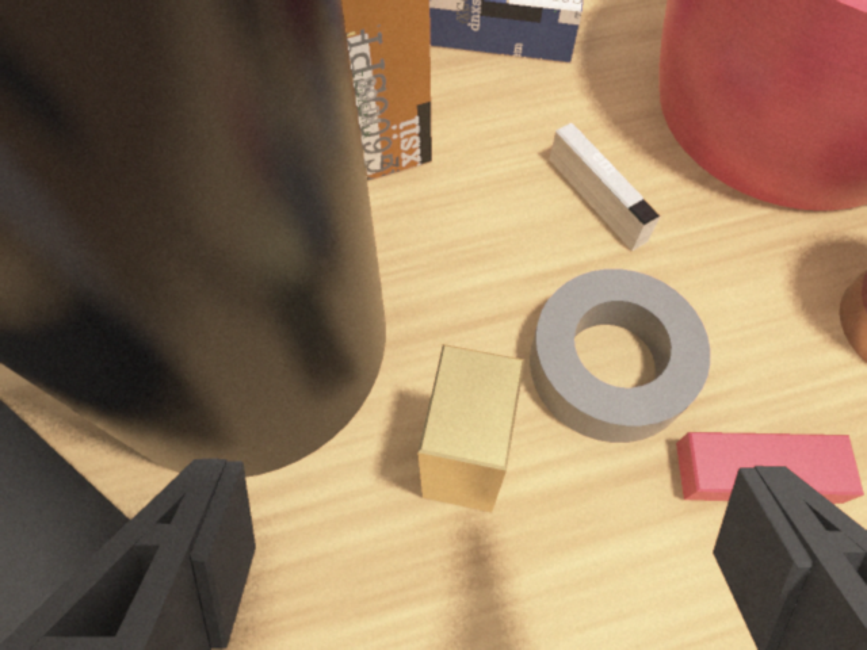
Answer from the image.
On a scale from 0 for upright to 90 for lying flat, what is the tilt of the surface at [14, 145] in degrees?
0
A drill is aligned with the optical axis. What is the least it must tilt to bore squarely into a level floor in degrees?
26
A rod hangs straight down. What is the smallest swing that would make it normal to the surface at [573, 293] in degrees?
0
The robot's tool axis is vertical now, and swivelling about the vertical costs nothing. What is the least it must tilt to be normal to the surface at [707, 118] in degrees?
80
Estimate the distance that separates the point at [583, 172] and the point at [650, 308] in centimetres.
7
